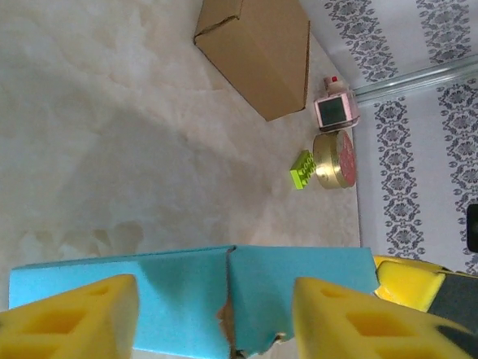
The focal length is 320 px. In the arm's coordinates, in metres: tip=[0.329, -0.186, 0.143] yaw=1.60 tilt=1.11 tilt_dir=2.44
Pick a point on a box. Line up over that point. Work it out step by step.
Box: pixel (253, 29)
Going straight down, the gripper lands at: (189, 290)
Error right in the image: about 0.147 m
Error up in the image: about 0.224 m
Image right, in the arm's axes = (cos(yaw), sin(yaw)) = (cos(1.60), sin(1.60)) = (-0.029, 1.000)
Image up, in the arm's axes = (-sin(yaw), cos(yaw)) = (-1.000, -0.029)
Move = error right * image right + error up * image up = 0.147 * (-0.029, 1.000) + 0.224 * (-1.000, -0.029) = (-0.228, 0.141) m
Goal = tip + move = (0.329, -0.186) + (-0.228, 0.141) = (0.101, -0.045) m
Distance to move = sqrt((-0.228)^2 + 0.141^2) = 0.268 m
Lined up before the move (within 0.02 m)? 0.268 >= 0.02, so no
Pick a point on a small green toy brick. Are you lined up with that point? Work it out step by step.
Small green toy brick: pixel (303, 168)
Going straight down, the gripper lands at: (189, 290)
Error right in the image: about 0.345 m
Error up in the image: about 0.141 m
Image right, in the arm's axes = (cos(yaw), sin(yaw)) = (cos(1.60), sin(1.60)) = (-0.029, 1.000)
Image up, in the arm's axes = (-sin(yaw), cos(yaw)) = (-1.000, -0.029)
Move = error right * image right + error up * image up = 0.345 * (-0.029, 1.000) + 0.141 * (-1.000, -0.029) = (-0.151, 0.341) m
Goal = tip + move = (0.329, -0.186) + (-0.151, 0.341) = (0.178, 0.155) m
Distance to move = sqrt((-0.151)^2 + 0.341^2) = 0.373 m
Lined up (within 0.02 m)? 0.373 >= 0.02, so no
